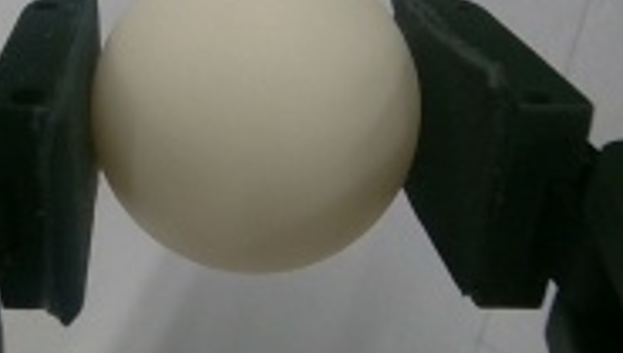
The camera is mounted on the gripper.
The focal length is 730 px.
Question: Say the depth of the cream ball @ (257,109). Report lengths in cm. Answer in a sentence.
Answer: The estimated depth of the cream ball @ (257,109) from the camera is 8.4 cm.

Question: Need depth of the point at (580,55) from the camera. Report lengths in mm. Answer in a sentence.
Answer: In this image, the depth of the point at (580,55) is roughly 218 mm.

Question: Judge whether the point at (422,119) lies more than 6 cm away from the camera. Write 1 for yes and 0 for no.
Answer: 1

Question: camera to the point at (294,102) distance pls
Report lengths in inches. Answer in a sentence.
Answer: The camera is separated from the point at (294,102) by 3.3 in.

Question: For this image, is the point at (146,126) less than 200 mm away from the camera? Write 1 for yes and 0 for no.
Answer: 1

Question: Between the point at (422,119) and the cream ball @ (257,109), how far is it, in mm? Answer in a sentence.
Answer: A straight line from the cream ball @ (257,109) to the point at (422,119) would be 25 mm long.

